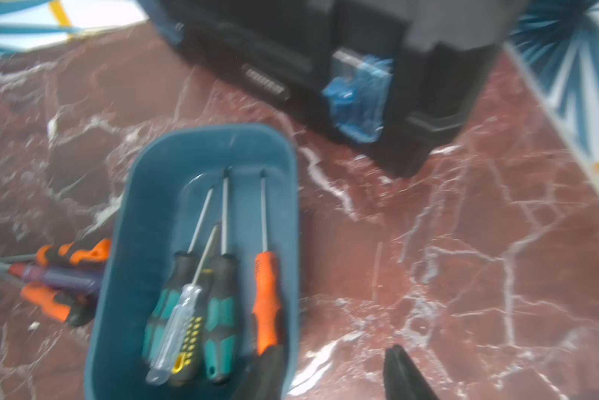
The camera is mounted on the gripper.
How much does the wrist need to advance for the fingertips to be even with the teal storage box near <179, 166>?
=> 8.4 in.
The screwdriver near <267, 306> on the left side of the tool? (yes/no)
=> Yes.
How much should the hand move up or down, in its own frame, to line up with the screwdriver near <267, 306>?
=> 3.6 in down.
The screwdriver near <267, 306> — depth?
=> 9.4 in.
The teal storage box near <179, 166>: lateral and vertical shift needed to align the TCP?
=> 6.9 in to the left, 0.2 in up.
